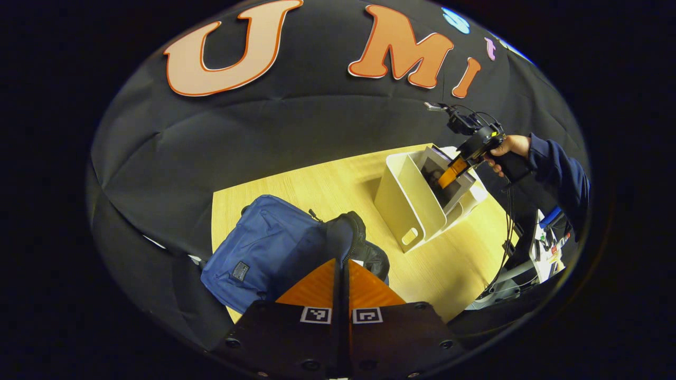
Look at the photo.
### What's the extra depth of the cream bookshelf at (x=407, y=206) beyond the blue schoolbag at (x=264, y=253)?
about 6.0 cm

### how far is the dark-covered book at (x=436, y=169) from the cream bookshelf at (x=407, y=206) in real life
about 14.7 cm

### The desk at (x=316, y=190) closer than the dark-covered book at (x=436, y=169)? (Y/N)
N

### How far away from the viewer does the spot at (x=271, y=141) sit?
about 47.0 cm

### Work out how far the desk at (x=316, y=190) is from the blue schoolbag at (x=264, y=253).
about 31.4 cm

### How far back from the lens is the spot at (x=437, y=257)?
about 43.0 cm

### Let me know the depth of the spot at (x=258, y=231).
about 34.6 cm

